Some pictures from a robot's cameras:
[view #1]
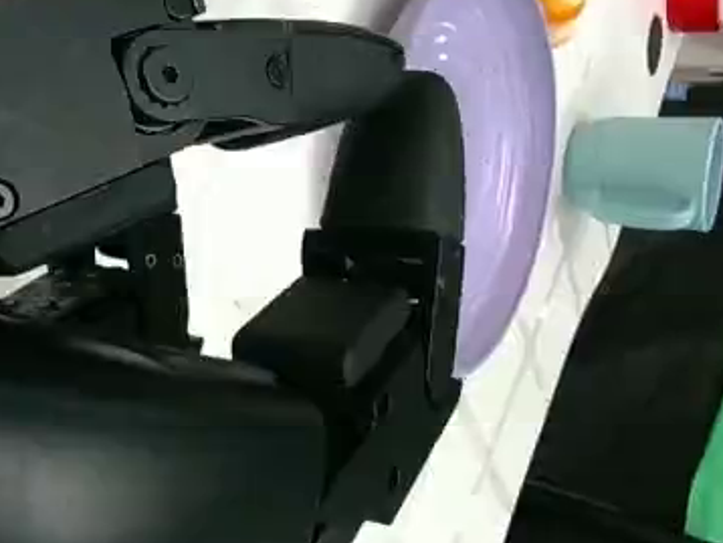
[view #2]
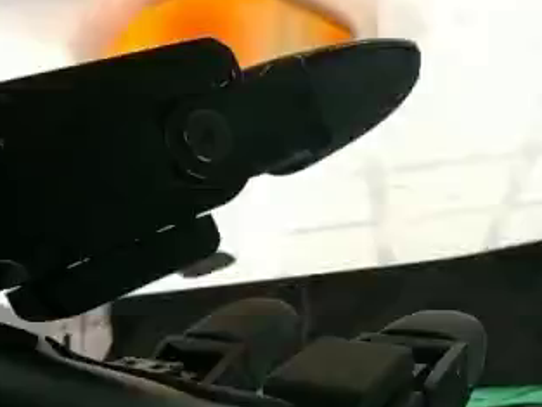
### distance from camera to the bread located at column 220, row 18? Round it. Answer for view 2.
About 23 centimeters

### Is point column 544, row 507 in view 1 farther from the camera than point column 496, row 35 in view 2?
Yes

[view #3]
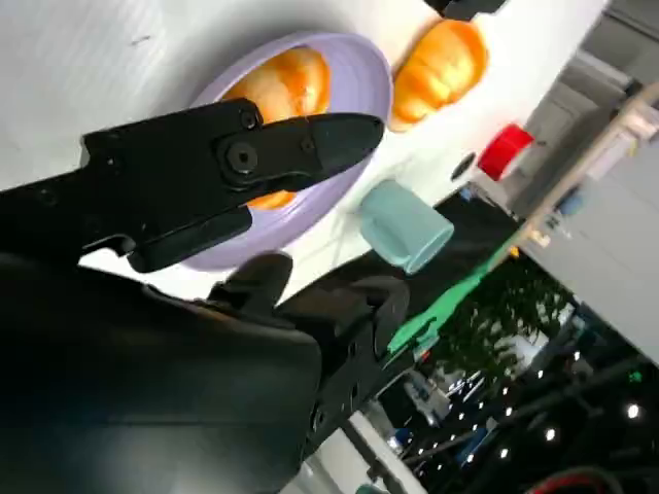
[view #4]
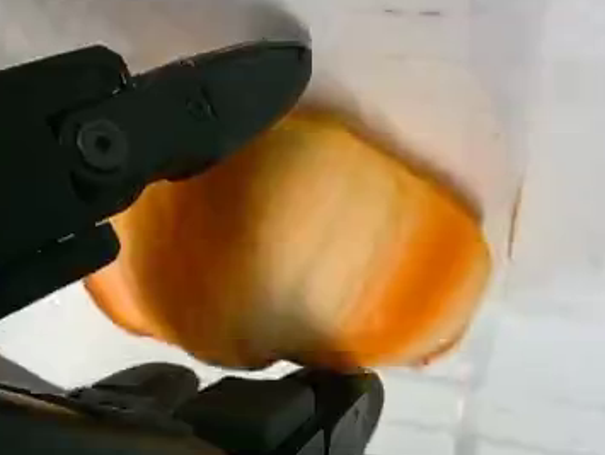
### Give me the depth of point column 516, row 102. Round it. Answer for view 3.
About 61 centimeters

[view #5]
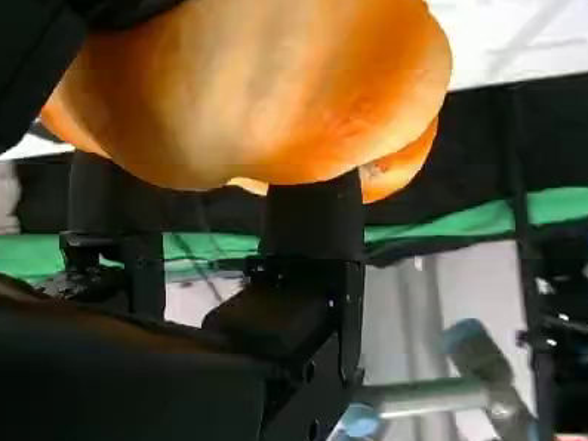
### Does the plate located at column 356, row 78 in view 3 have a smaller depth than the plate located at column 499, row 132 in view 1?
Yes

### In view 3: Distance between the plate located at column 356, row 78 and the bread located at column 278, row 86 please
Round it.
About 10 centimeters

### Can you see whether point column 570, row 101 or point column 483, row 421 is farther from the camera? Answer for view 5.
Point column 483, row 421

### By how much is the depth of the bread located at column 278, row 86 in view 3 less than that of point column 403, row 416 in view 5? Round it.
107 centimeters

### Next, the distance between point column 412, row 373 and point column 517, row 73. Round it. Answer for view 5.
About 131 centimeters

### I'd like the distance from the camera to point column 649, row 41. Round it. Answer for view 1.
About 73 centimeters

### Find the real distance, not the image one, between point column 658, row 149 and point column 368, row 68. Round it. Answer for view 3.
About 215 centimeters

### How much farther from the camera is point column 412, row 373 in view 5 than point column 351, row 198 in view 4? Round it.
149 centimeters

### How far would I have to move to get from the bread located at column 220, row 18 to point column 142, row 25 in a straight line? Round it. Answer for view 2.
About 3 centimeters

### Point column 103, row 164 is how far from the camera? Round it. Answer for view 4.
About 8 centimeters

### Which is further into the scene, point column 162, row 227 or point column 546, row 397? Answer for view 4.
Point column 546, row 397

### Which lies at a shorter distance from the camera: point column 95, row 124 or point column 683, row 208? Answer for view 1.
Point column 95, row 124

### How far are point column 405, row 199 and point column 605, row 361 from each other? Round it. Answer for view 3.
About 480 centimeters

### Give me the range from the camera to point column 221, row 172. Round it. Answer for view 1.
About 25 centimeters

